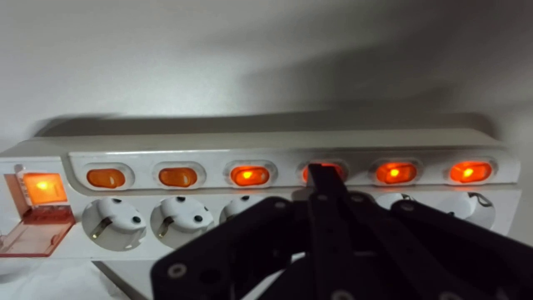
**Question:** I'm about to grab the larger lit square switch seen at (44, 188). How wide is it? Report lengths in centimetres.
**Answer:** 2.3 centimetres

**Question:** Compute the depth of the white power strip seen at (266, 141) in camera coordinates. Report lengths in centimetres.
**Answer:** 18.3 centimetres

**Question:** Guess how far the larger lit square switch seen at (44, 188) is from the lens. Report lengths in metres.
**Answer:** 0.183 metres

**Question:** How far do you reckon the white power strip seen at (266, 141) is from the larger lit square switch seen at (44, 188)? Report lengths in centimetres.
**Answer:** 13.6 centimetres

